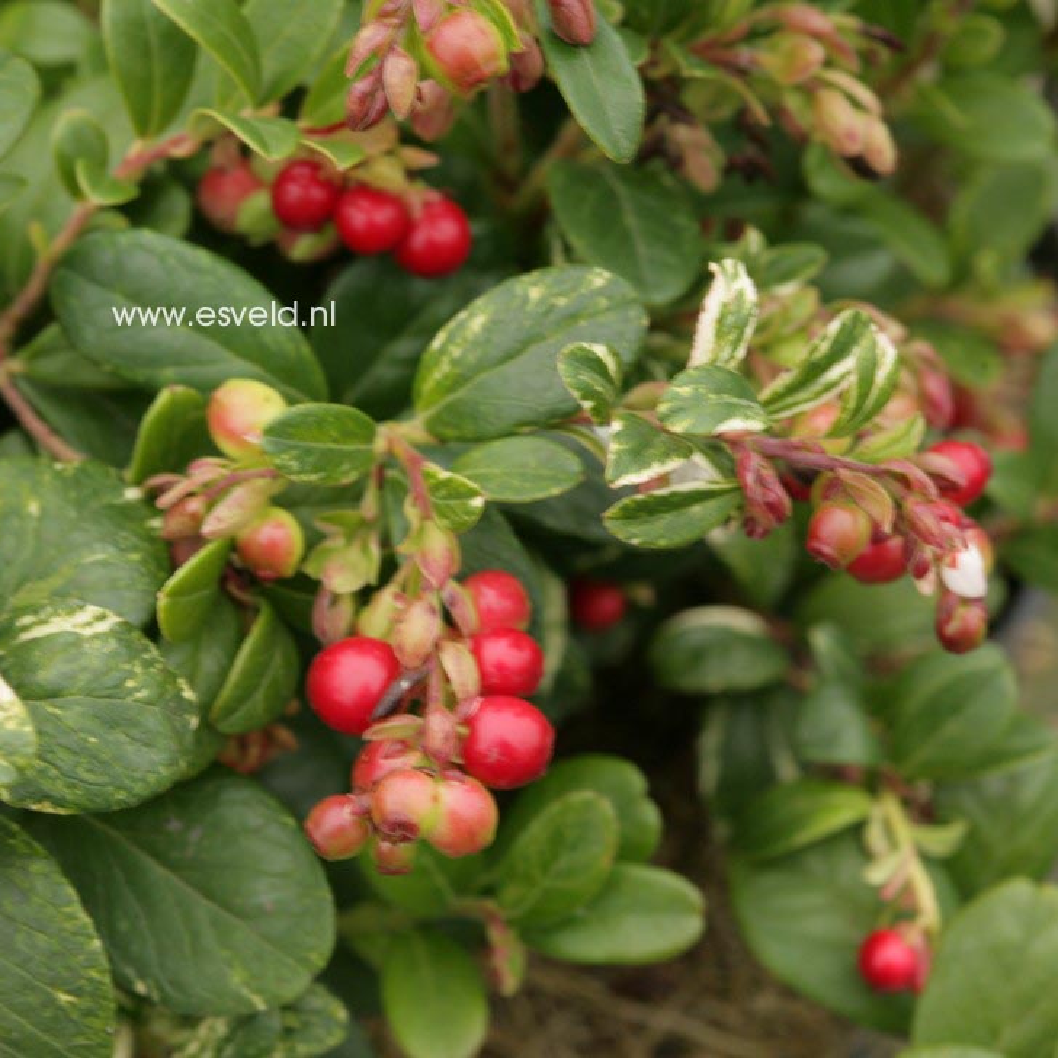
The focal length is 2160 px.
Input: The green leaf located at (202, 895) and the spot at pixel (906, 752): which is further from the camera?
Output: It's the spot at pixel (906, 752).
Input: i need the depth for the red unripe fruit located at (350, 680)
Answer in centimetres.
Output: The depth is 18.1 cm.
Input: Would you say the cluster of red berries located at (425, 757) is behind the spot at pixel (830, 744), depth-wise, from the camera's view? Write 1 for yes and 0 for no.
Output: 0
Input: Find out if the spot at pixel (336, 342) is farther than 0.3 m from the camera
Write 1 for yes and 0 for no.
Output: 0
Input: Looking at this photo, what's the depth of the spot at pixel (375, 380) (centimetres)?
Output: 22.3 cm from the camera.
